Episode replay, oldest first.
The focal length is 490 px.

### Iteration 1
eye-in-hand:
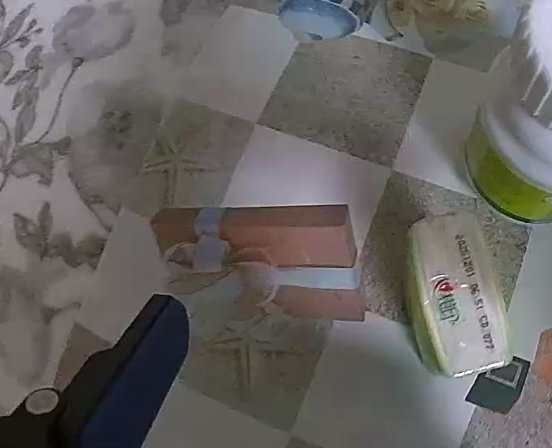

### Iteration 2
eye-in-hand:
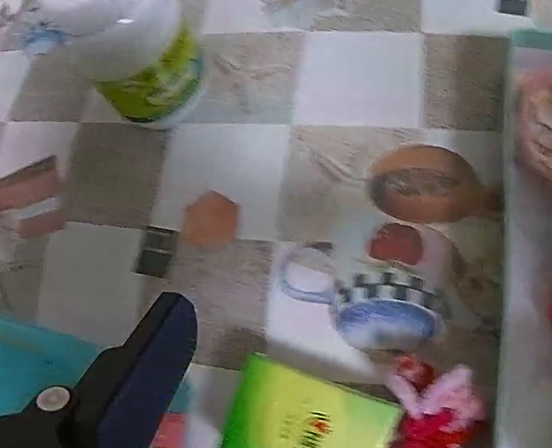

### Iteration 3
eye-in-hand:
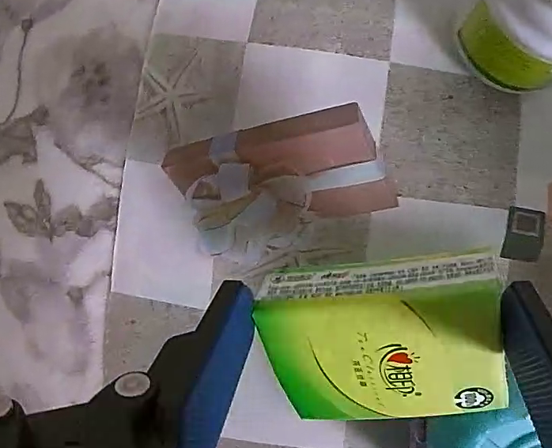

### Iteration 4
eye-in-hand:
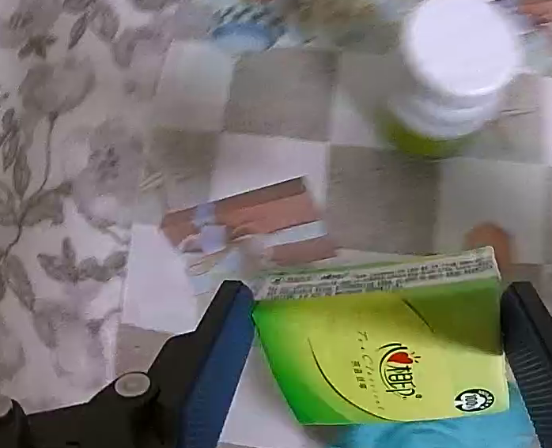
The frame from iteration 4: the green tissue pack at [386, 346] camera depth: 12 centimetres
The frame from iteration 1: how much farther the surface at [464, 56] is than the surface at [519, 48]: 10 centimetres
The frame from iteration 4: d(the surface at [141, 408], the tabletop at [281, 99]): 24 centimetres
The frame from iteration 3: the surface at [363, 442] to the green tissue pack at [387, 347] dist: 12 centimetres
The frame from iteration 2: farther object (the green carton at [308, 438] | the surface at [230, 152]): the surface at [230, 152]
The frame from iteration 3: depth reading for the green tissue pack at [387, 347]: 12 centimetres
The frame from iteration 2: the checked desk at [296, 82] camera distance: 25 centimetres
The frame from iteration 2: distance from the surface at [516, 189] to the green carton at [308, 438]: 14 centimetres
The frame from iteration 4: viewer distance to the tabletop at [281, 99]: 29 centimetres
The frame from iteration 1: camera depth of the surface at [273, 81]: 23 centimetres
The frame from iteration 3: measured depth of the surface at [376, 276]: 12 centimetres
